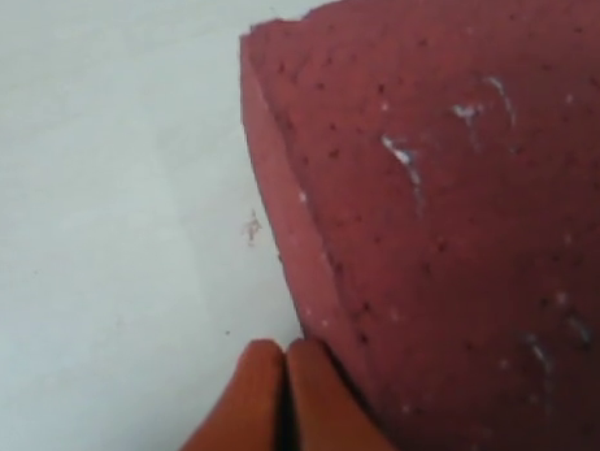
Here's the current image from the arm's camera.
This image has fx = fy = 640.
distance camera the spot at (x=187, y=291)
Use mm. Close to 142mm.
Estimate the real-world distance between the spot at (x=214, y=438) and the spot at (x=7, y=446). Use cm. 7cm or so.
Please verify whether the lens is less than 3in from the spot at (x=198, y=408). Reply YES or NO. NO
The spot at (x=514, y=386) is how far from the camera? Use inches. Around 4in.
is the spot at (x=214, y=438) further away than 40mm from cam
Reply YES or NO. YES
